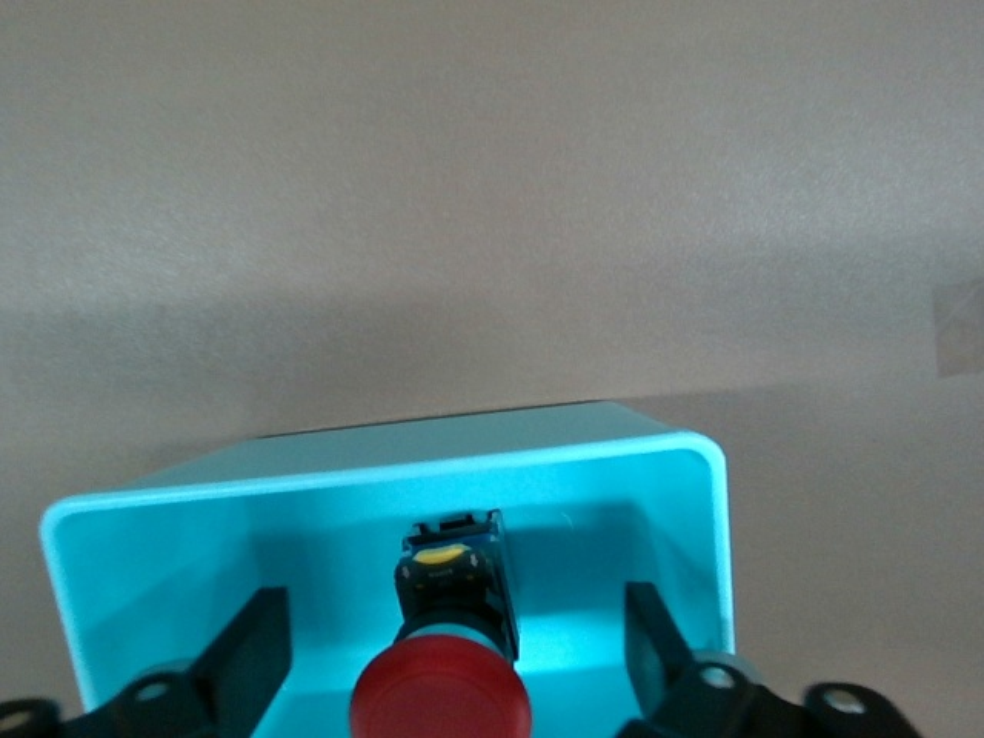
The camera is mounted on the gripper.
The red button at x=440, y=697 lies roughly 5 centimeters from the fingertips.
